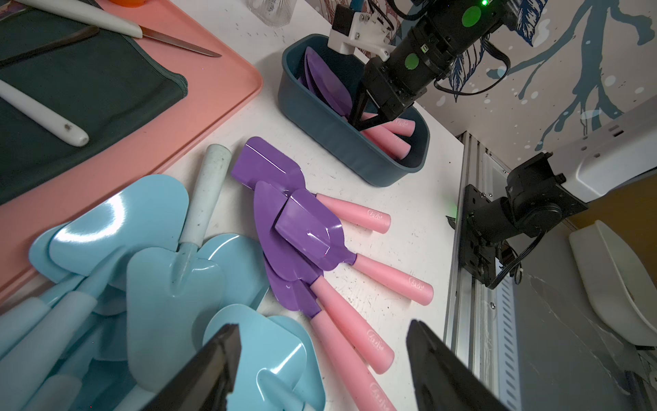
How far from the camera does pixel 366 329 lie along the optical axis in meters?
0.225

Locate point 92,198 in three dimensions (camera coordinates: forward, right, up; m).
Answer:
(0.195, -0.196, 0.001)

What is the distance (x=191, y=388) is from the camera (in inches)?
2.46

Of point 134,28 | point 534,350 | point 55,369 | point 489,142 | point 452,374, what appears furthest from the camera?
point 489,142

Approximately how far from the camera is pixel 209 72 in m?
0.316

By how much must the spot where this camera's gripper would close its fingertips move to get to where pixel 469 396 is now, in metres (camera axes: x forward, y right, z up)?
(-0.036, 0.037, 0.003)

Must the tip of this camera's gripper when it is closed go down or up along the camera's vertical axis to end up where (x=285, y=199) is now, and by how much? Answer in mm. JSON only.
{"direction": "up", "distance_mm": 52}

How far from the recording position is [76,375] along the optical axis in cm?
13.2

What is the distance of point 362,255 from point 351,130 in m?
0.147

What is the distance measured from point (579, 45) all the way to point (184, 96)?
28.22 inches

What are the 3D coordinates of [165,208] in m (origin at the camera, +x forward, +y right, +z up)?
(0.201, -0.139, -0.006)

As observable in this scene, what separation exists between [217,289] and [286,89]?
0.239 m

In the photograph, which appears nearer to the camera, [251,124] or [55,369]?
[55,369]

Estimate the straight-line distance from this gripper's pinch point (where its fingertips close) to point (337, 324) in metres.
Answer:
0.145

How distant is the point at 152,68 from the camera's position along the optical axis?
273 mm

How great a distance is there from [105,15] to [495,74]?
0.713 meters

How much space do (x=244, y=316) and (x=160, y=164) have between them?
0.543 ft

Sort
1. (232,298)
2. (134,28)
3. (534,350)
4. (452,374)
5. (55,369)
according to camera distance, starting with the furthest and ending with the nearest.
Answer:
(534,350), (134,28), (232,298), (55,369), (452,374)

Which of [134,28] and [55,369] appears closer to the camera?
[55,369]

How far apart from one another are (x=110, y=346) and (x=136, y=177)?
0.134 metres

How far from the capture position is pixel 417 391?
0.088m

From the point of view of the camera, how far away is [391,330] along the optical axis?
269mm

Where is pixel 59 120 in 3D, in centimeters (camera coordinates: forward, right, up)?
(19.8, -22.8, 6.4)

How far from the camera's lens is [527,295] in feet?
1.350

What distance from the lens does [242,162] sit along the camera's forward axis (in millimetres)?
256

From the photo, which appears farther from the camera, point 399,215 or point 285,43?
point 285,43

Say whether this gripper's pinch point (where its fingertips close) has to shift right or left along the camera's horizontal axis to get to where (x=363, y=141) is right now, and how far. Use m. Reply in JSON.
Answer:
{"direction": "right", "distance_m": 0.051}
